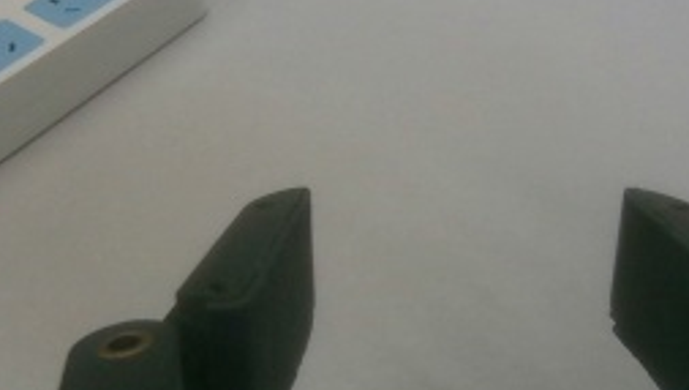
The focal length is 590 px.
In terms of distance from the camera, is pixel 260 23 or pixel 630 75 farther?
pixel 260 23

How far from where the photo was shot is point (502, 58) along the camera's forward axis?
9.63 inches

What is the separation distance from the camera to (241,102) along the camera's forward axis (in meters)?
0.254

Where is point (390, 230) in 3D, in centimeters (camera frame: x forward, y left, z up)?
(20.1, -1.6, -1.2)

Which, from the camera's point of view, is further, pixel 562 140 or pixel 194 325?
pixel 562 140

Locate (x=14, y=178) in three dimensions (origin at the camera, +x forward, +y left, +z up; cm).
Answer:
(24.8, 12.8, 0.7)

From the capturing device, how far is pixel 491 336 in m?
0.172

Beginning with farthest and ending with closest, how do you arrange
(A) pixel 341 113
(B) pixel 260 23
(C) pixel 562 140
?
(B) pixel 260 23
(A) pixel 341 113
(C) pixel 562 140

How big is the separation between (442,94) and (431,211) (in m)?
0.059

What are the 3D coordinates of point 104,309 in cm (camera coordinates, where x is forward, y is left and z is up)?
(20.2, 7.7, -3.7)

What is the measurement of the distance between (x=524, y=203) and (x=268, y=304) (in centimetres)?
14.1

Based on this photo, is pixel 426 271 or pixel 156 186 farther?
pixel 156 186

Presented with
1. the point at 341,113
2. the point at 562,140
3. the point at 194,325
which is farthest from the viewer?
the point at 341,113

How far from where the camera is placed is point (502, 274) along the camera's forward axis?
0.601 ft

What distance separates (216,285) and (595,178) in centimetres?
16.3

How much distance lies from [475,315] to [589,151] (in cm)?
7.8

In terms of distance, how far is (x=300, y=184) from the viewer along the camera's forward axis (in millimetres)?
221

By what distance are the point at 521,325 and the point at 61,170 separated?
0.186 meters

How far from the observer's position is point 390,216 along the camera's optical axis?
205mm

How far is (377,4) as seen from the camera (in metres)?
0.282

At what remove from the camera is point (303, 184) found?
22.1 cm

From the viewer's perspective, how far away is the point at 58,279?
0.698 ft

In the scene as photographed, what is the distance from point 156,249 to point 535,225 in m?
0.130
